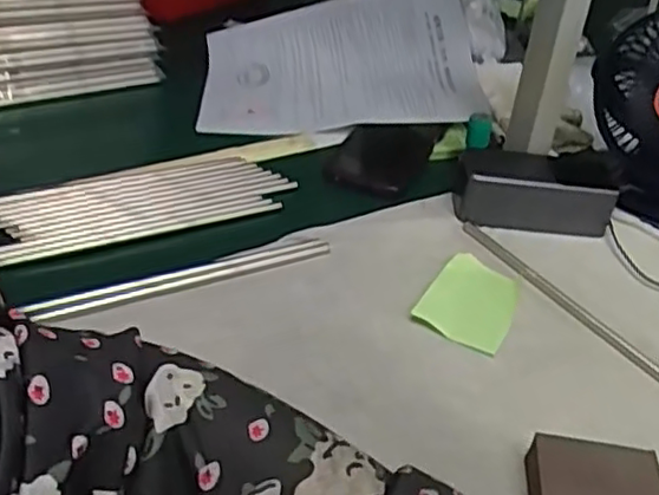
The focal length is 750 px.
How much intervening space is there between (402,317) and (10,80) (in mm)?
497

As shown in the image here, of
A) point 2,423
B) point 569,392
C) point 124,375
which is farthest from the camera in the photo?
point 569,392

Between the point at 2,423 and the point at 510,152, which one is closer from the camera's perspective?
the point at 2,423

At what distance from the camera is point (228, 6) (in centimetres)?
106.7

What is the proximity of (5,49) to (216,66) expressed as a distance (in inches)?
8.84

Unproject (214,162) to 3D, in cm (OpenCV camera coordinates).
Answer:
(-10.7, -7.9, 70.4)

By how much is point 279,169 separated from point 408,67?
9.89 inches

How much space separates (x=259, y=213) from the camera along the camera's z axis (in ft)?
2.101

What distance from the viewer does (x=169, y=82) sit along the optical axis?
861 mm

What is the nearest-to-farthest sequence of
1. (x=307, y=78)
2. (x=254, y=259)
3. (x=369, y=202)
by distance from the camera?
1. (x=254, y=259)
2. (x=369, y=202)
3. (x=307, y=78)

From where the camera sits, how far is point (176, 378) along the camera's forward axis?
0.256 meters

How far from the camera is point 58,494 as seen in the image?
233 mm

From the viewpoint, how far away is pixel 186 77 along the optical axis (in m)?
0.866

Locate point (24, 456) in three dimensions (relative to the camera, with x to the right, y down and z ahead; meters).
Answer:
(-0.090, 0.061, 0.224)

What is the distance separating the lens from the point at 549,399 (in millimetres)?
483

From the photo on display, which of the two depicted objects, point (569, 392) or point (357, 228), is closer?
point (569, 392)

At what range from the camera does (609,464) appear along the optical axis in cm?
41.7

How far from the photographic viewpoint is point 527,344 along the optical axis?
20.61 inches

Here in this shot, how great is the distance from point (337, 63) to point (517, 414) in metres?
0.514

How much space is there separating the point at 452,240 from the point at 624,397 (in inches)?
7.58

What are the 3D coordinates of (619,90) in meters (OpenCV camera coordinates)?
(0.263, -0.142, 0.676)

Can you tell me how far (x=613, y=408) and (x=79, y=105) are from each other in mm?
610
